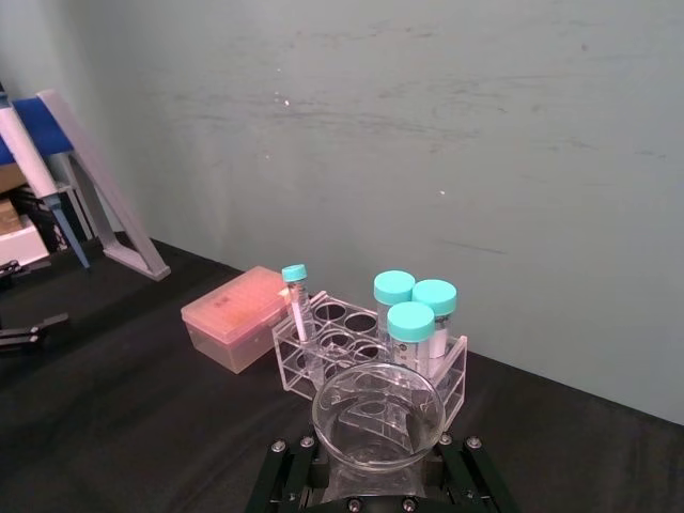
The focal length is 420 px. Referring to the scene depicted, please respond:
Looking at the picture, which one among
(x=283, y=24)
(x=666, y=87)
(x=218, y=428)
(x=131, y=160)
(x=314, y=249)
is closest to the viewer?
(x=218, y=428)

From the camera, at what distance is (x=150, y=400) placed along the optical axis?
0.418m

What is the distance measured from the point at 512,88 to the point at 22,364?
2.288ft

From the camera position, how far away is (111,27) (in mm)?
1018

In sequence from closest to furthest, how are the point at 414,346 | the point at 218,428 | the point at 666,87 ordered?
the point at 414,346 < the point at 218,428 < the point at 666,87

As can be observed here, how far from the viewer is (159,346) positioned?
0.490 meters

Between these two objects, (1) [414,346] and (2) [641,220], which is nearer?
(1) [414,346]

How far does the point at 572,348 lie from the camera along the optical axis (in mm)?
666

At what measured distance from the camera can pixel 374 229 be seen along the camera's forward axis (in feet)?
2.625

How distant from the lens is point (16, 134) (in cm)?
49.3

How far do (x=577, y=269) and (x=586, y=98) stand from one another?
237 millimetres

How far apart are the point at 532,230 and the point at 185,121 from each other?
81.4cm

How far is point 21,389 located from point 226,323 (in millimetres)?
244

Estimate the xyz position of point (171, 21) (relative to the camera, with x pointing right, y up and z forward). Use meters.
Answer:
(-0.360, 0.501, 0.887)

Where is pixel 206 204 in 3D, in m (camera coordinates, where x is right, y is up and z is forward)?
(-0.353, 0.138, 1.107)

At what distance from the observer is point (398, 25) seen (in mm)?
606

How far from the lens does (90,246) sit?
74.5 centimetres

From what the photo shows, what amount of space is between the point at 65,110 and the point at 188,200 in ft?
2.042

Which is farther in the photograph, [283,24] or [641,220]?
[283,24]

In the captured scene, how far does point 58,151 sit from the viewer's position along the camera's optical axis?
53.8 cm

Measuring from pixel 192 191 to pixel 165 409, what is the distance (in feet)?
2.677

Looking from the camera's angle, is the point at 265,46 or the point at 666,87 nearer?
the point at 666,87

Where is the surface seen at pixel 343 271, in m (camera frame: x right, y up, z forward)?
(0.006, -0.032, 0.903)
